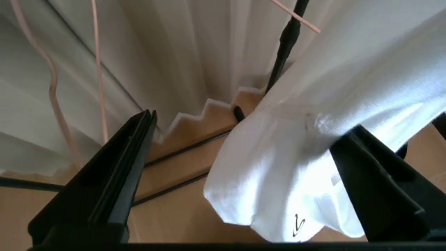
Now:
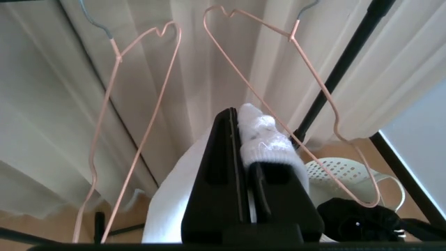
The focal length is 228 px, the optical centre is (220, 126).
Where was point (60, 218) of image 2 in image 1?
[69, 173]
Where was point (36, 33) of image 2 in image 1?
out of view
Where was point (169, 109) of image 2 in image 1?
[145, 36]
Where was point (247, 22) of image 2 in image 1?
out of view
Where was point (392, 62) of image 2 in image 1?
out of view
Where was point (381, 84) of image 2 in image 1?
out of view
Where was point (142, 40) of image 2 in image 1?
out of view
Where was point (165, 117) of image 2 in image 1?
[143, 47]
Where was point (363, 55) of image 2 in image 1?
out of view
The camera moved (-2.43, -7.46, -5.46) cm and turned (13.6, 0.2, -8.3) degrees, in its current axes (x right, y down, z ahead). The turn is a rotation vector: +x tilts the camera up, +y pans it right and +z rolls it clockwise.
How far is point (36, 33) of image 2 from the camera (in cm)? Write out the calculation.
Same point in image 1: out of view, so can't triangulate
Estimated depth: about 44.8 cm
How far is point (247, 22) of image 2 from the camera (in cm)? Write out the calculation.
Same point in image 1: out of view, so can't triangulate
Estimated depth: about 56.1 cm
